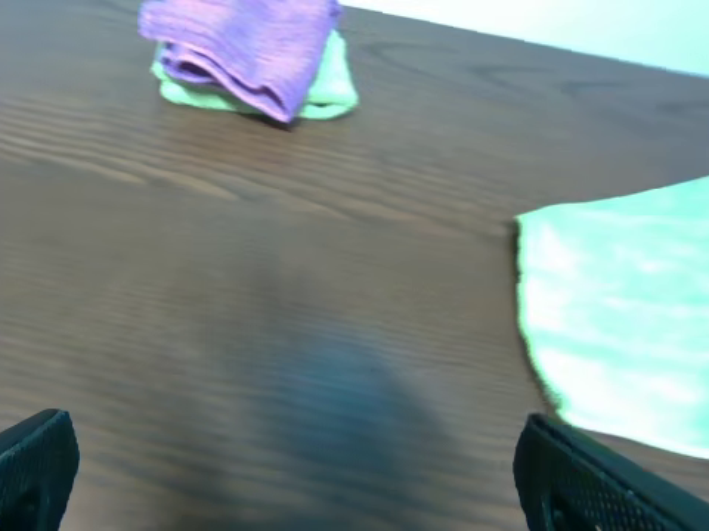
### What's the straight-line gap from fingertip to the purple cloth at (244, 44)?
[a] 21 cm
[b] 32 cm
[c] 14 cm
[b]

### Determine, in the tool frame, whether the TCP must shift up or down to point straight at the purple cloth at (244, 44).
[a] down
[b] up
[b]

